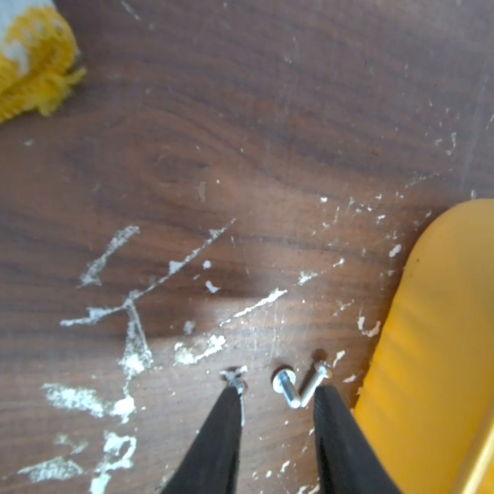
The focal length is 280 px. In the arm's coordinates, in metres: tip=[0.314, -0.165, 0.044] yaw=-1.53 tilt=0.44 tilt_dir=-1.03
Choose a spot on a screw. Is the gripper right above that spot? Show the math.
Screw: pixel (283, 379)
Where the gripper would land: (246, 346)
Gap right in the picture ≈ 0.016 m
Gap up in the picture ≈ -0.021 m
Picture right, in the arm's axes = (cos(yaw), sin(yaw)) = (cos(-1.53), sin(-1.53)) = (0.041, -0.999)
Picture up, in the arm's axes = (-sin(yaw), cos(yaw)) = (0.999, 0.041)
Move = gap right × picture right + gap up × picture up = 0.016 × (0.041, -0.999) + (-0.021) × (0.999, 0.041) = (-0.020, -0.017) m
Goal = tip + move = (0.314, -0.165) + (-0.020, -0.017) = (0.294, -0.182) m
Distance to move = √((-0.020)² + (-0.017)²) = 0.026 m
Lined up (within 0.02 m)? 0.026 ≥ 0.02, so no
